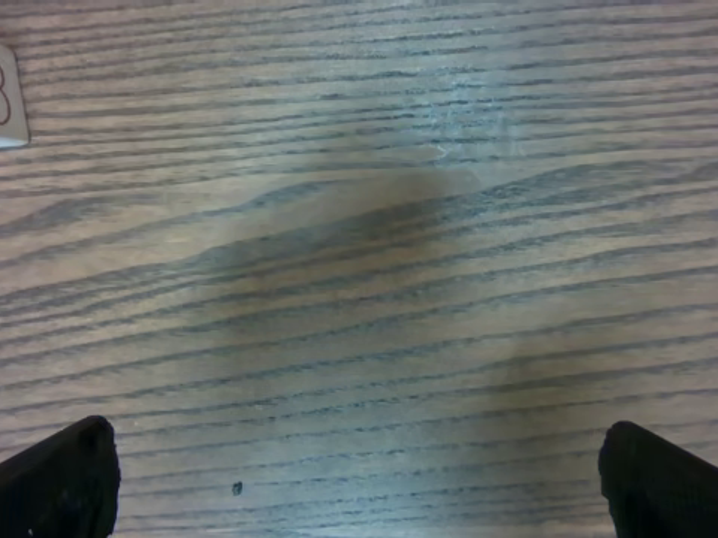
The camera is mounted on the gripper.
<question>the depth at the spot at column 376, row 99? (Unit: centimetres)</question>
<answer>Roughly 14.5 centimetres from the viewpoint.</answer>
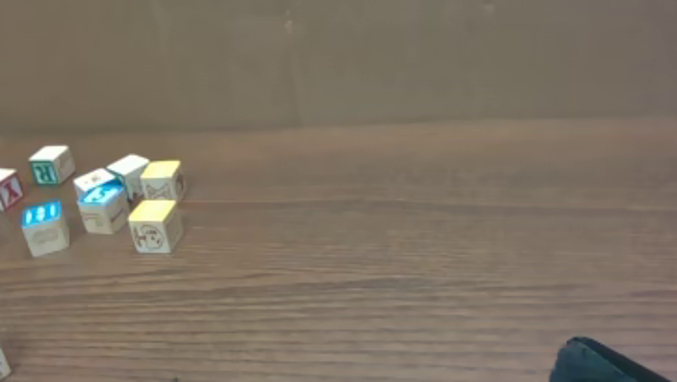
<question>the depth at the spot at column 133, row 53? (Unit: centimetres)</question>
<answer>Roughly 66.3 centimetres from the viewpoint.</answer>
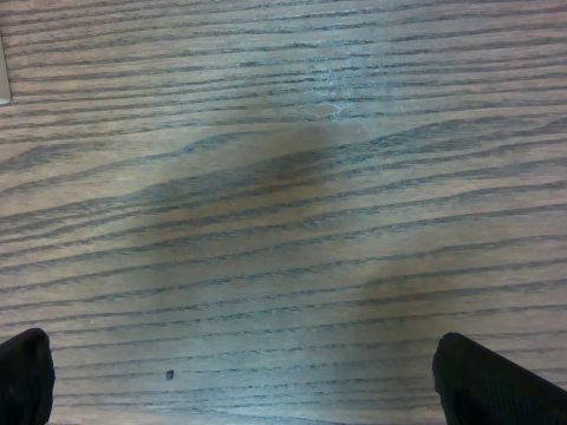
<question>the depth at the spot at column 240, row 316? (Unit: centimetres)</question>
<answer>Roughly 16.0 centimetres from the viewpoint.</answer>
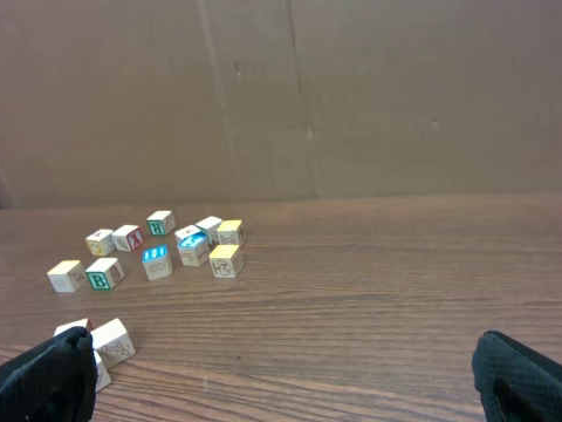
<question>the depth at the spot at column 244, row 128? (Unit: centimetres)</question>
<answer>Roughly 65.9 centimetres from the viewpoint.</answer>
